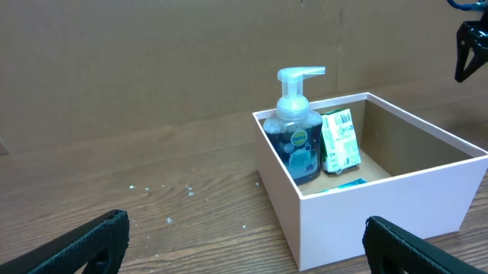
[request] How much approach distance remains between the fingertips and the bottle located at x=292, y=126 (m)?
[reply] 0.219
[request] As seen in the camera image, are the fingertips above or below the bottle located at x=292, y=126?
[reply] below
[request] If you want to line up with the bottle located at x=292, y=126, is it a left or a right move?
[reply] right
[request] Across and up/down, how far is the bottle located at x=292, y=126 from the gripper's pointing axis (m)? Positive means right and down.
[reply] (0.060, 0.054)
